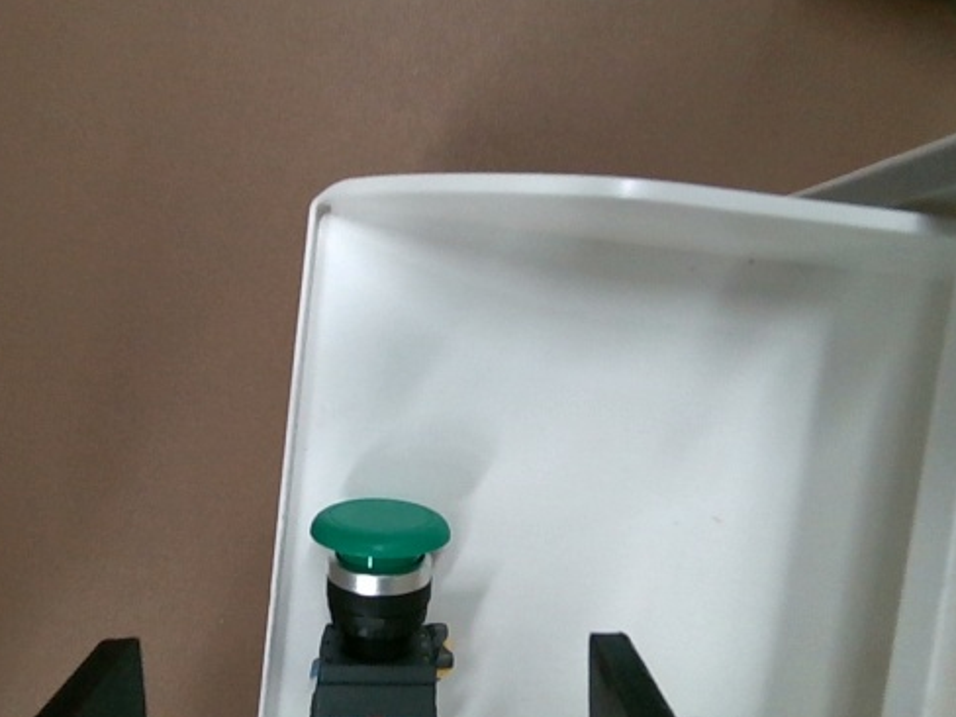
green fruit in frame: 0
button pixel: (x=375, y=655)
